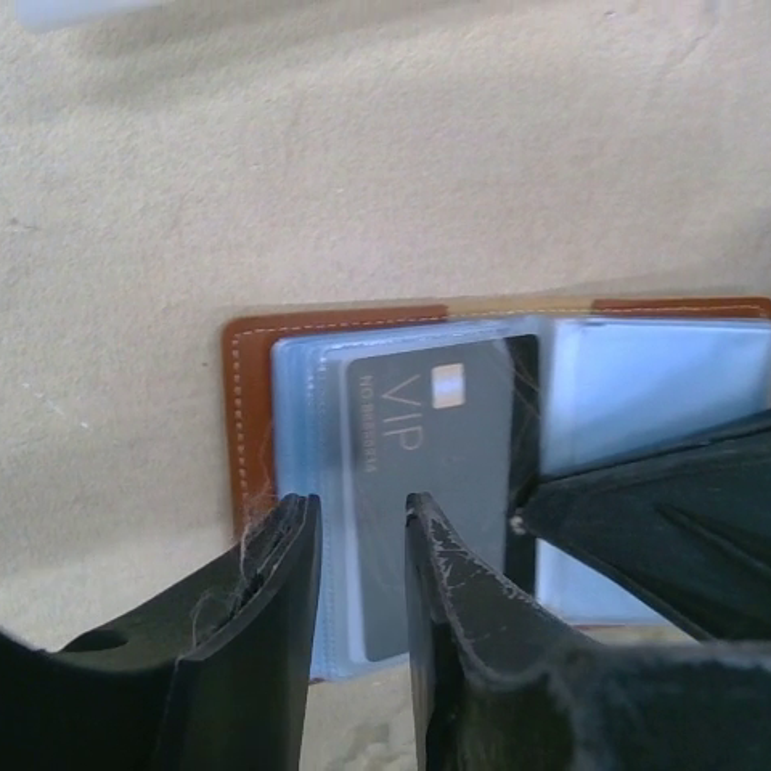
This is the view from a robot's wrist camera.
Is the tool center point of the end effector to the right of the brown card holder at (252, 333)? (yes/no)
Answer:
Yes.
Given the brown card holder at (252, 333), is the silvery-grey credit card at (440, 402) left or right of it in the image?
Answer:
Right.
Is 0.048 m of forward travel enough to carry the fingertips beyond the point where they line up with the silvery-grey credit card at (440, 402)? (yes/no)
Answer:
Yes.
